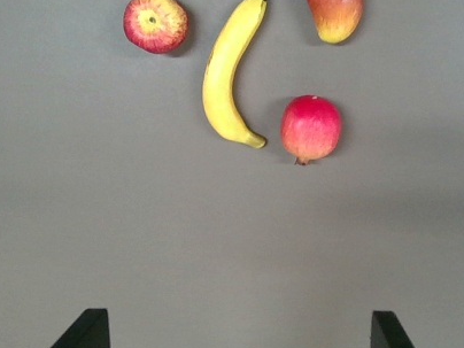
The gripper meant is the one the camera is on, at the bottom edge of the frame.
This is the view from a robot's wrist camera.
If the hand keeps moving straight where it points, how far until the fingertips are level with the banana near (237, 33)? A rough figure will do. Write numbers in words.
Three hundred ninety-four millimetres
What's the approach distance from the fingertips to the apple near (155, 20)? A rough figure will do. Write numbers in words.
Three hundred seventy-three millimetres
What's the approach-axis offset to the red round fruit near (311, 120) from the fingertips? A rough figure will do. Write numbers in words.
Three hundred seventy millimetres
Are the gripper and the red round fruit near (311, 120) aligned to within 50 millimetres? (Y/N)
N
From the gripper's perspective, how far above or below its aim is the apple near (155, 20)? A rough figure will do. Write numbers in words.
Two hundred millimetres up
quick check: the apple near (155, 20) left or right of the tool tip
Left
